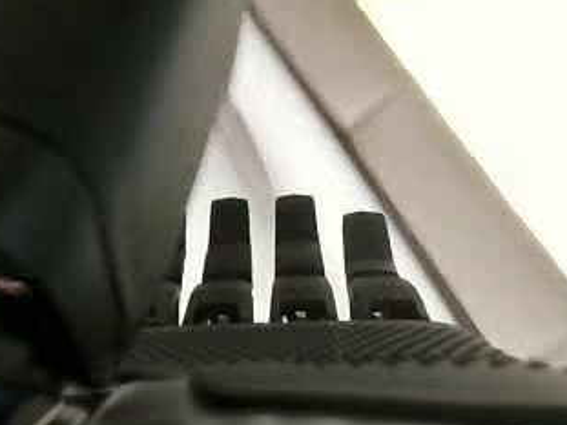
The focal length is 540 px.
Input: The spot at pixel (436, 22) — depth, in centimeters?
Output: Roughly 58 cm.
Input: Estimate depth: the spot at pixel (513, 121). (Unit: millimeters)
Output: Roughly 588 mm.
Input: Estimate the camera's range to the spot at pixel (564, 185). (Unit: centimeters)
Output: Roughly 60 cm.
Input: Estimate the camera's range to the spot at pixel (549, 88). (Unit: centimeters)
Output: Roughly 57 cm.
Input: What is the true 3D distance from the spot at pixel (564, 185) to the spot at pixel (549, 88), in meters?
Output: Roughly 0.10 m.
